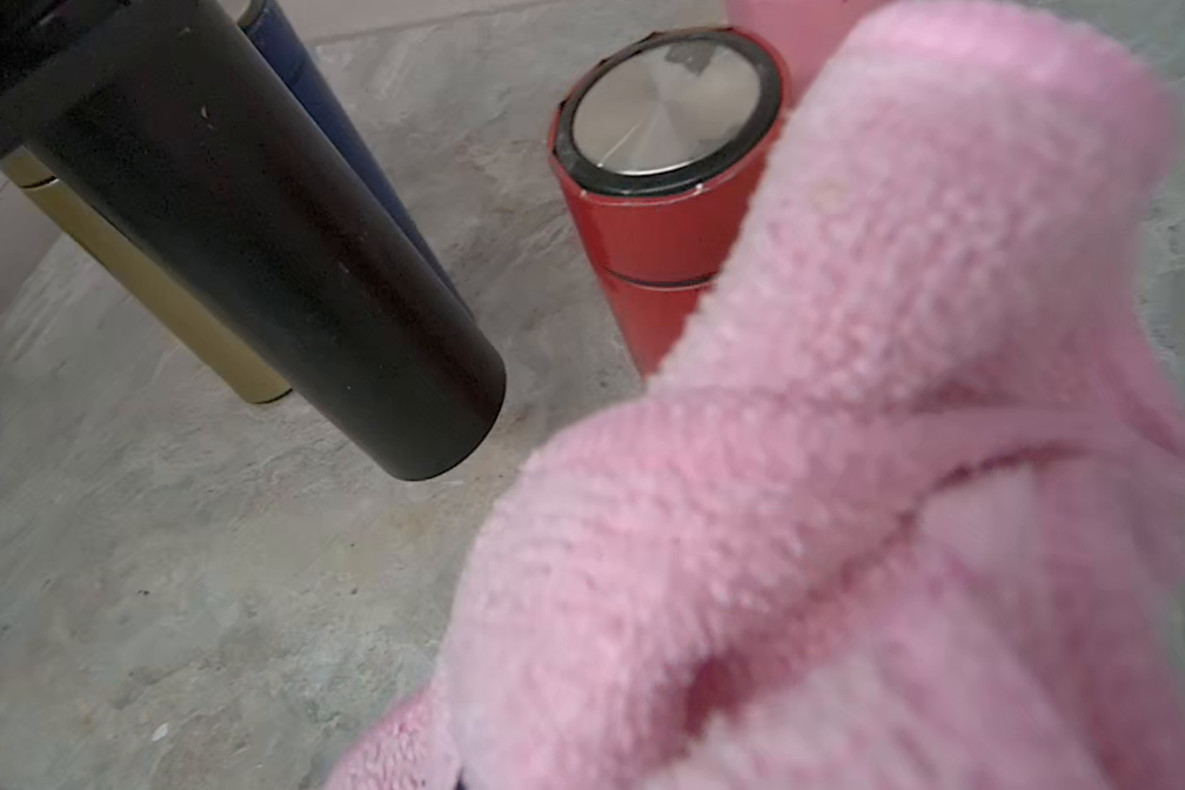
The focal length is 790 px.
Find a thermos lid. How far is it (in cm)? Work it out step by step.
Pixel: (664, 116)
Opposite edges: (563, 168), (772, 59)
Apparent size = √((772 - 563)² + (168 - 59)²) = 236 px
True size ≈ 5.9 cm
Distance from the camera = focal length × true size / apparent size = 790 × 5.9 / 236 = 19.8 cm
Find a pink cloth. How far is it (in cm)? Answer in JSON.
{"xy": [805, 704], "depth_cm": 5.8}
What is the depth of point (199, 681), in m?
0.413
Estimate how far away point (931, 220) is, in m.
0.061
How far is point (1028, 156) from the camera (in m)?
0.059
